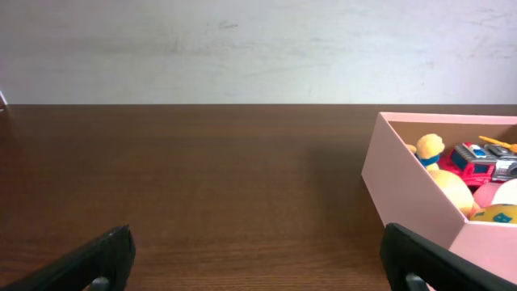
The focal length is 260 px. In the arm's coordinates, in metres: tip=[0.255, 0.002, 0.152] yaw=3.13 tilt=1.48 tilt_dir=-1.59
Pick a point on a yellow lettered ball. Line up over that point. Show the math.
Yellow lettered ball: pixel (499, 212)
Where the gripper would land: below the image
Gap right in the image ≈ 0.235 m
Gap up in the image ≈ 0.117 m
Image right, in the arm's axes = (cos(yaw), sin(yaw)) = (cos(3.13), sin(3.13)) = (-1.000, 0.012)
Image up, in the arm's axes = (-sin(yaw), cos(yaw)) = (-0.012, -1.000)
Move = gap right × image right + gap up × image up = 0.235 × (-1.000, 0.012) + 0.117 × (-0.012, -1.000) = (-0.236, -0.114) m
Target = tip + move = (0.255, 0.002) + (-0.236, -0.114) = (0.019, -0.112) m
Length of the move = √((-0.236)² + (-0.114)²) = 0.262 m
Lined up already (within 0.02 m)? 0.262 ≥ 0.02, so no
